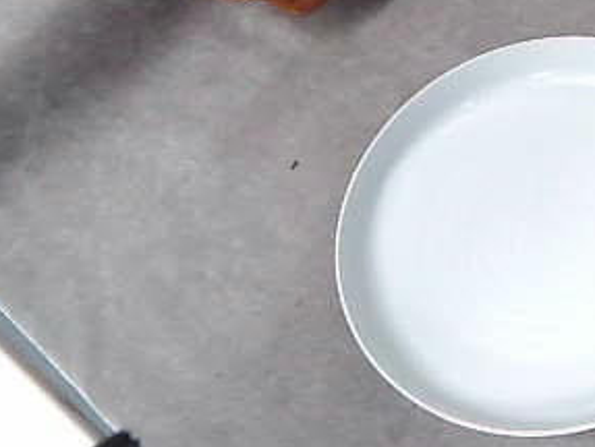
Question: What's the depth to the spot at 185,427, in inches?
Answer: It's about 17.3 in away.

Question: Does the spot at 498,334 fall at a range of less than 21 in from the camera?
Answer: yes

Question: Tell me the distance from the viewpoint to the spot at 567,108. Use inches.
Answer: It's roughly 16.4 in from the lens.

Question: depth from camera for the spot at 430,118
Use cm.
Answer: Maybe 44.0 cm.

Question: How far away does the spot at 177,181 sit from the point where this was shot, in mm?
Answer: Its depth is about 508 mm.

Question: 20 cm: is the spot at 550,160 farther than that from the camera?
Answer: yes

